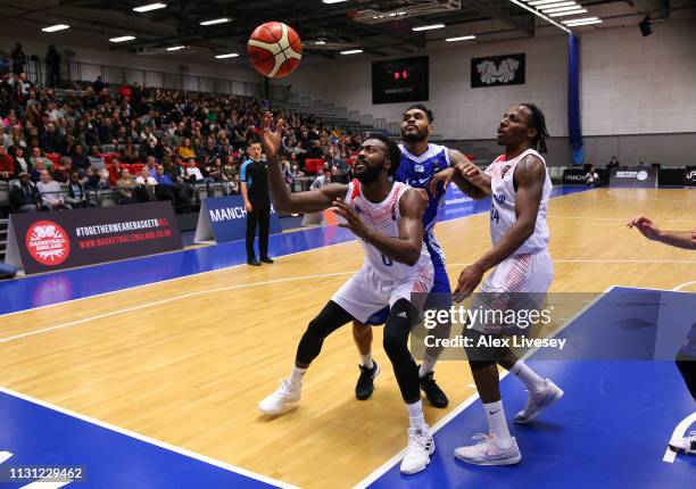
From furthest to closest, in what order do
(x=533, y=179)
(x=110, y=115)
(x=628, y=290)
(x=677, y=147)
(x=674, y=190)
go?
1. (x=677, y=147)
2. (x=674, y=190)
3. (x=110, y=115)
4. (x=628, y=290)
5. (x=533, y=179)

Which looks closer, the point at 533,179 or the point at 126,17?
the point at 533,179

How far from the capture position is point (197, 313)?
6.83 m

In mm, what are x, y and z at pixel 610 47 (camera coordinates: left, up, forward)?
(-12348, 9294, 28156)

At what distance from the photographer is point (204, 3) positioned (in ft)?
72.9

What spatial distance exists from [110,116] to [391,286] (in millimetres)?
16763

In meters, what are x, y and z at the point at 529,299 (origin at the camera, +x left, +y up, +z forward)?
(-0.99, -0.30, 3.25)

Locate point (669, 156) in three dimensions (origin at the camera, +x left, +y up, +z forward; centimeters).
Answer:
(-1493, 410, 2778)

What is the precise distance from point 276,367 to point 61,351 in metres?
2.12

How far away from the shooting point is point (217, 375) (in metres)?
4.80

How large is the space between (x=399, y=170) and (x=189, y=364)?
96.9 inches

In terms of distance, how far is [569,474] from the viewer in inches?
123

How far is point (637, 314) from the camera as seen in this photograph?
6273 mm

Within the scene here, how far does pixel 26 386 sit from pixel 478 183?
12.2ft

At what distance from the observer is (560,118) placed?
29922mm

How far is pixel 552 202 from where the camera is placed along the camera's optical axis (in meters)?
19.3

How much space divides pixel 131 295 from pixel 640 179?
77.8 feet

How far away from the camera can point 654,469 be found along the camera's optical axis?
10.4 ft

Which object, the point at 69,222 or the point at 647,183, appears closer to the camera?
the point at 69,222

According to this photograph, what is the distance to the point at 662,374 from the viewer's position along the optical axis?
14.9 feet

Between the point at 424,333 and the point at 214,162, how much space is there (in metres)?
13.6

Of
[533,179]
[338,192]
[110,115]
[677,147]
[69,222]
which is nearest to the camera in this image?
[533,179]

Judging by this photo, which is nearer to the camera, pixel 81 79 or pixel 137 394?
pixel 137 394
